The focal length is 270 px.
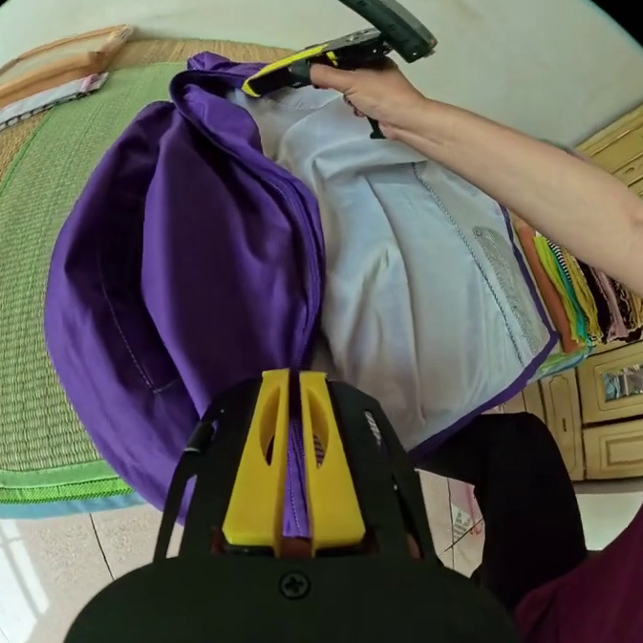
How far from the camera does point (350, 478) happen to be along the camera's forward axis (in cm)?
6.9

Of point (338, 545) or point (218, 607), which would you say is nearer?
point (218, 607)

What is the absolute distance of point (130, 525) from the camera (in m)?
0.58

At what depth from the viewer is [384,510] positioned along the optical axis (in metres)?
0.06

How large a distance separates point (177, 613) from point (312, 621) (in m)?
0.03

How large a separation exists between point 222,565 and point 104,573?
1.18m

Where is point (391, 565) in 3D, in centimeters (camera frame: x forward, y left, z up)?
(4.1, -1.7, -5.1)

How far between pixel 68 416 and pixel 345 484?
26.8 centimetres

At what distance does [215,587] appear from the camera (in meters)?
0.03

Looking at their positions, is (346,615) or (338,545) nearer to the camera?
(346,615)

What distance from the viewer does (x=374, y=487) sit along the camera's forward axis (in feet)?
0.22

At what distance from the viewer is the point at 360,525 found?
0.06 meters

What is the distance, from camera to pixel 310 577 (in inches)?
1.48

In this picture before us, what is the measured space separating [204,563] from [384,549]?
4.3 centimetres

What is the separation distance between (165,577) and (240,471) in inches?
1.47

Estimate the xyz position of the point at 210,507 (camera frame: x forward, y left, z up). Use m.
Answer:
(0.055, 0.029, -0.048)

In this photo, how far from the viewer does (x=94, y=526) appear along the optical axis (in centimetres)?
51.6

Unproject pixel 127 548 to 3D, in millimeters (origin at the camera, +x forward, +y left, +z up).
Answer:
(528, 665, -740)

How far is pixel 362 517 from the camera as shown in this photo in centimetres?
5.8
